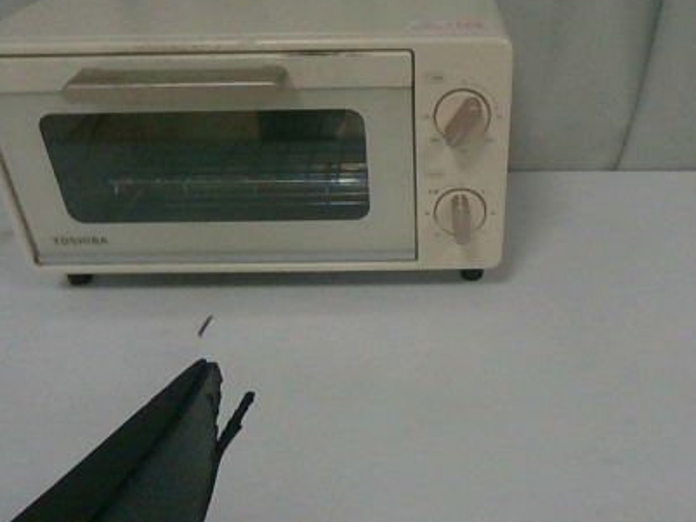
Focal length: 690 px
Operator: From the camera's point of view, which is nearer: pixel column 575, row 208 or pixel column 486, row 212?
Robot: pixel column 486, row 212
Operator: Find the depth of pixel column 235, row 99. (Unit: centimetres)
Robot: 42.0 cm
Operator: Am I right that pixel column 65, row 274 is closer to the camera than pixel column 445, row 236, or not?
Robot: no
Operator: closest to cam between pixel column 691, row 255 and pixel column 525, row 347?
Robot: pixel column 525, row 347
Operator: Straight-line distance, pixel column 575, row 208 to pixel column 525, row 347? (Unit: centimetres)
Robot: 21.8 cm
